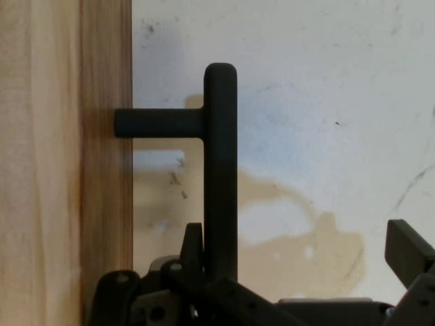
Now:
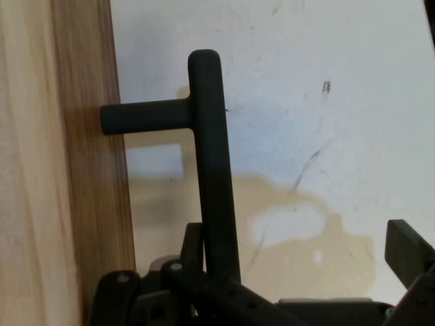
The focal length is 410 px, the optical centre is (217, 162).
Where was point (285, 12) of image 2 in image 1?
[403, 30]
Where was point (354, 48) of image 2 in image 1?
out of view
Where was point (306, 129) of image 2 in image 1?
[413, 146]
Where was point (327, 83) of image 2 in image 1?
out of view
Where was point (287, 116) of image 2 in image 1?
[396, 131]
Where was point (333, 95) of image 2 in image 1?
out of view
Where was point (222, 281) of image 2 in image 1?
on the gripper
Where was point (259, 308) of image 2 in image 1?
on the gripper
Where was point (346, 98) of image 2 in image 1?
out of view
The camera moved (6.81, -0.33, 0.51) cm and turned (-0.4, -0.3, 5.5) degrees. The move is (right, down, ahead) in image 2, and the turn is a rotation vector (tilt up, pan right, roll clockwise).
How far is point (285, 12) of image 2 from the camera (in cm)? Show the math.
Same point in image 1: (403, 30)
Lens distortion: small
With the camera's turn undone = (403, 30) rotated by (0.4, 0.3, -5.5) degrees = (392, 9)
Shift in x = 392 − 285 = 107 px
Pixels from centre = 392 − 217 = 175 px
Depth = (focal length × move right − pixels from centre × move ahead) ÷ shift = (410 × 6.81 − 175 × 0.51) ÷ 107 = (2792.1 − 89.25) ÷ 107 = 2702.85 ÷ 107 = 25.3 cm
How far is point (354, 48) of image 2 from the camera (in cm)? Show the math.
Same point in image 1: out of view, so can't triangulate
Depth ≈ 25.5 cm
